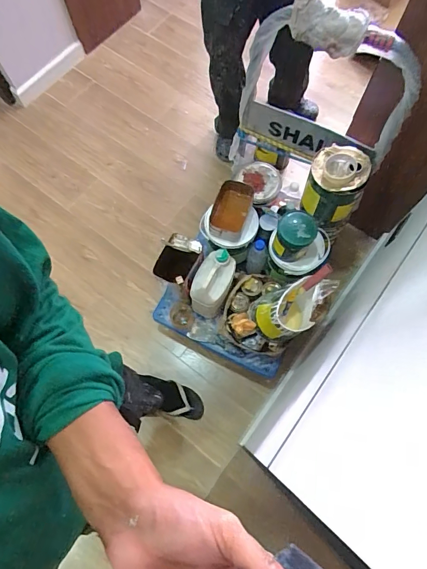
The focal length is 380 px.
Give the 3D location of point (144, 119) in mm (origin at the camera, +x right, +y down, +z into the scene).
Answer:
(-318, -765, 1750)

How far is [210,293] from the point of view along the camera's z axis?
1.131m

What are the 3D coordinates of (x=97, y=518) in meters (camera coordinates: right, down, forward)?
(-0.086, 0.173, 0.279)

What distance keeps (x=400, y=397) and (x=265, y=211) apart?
0.658m

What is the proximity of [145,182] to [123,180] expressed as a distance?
10.2 cm

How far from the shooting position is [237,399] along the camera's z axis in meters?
1.374

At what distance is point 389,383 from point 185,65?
67.07 inches

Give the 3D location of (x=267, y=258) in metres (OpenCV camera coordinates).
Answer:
(0.175, -0.085, 1.232)

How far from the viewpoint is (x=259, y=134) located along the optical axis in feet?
3.873

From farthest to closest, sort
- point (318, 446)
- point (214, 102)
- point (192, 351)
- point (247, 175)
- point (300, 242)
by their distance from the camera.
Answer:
point (214, 102)
point (192, 351)
point (247, 175)
point (300, 242)
point (318, 446)

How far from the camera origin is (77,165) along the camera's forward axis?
67.74 inches

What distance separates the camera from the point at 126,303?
1.472 metres

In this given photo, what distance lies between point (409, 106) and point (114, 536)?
106.0cm

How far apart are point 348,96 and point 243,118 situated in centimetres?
92.5

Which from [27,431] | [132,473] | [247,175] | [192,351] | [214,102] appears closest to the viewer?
[132,473]

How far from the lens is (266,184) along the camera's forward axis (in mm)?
1259

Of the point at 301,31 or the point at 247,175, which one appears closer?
the point at 301,31

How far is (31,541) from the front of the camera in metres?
0.345

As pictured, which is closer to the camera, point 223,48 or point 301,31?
point 301,31

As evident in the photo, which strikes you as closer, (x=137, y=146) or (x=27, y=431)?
(x=27, y=431)

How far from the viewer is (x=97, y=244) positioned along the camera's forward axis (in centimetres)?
155.7

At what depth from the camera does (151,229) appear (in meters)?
1.568

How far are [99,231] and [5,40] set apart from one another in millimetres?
829
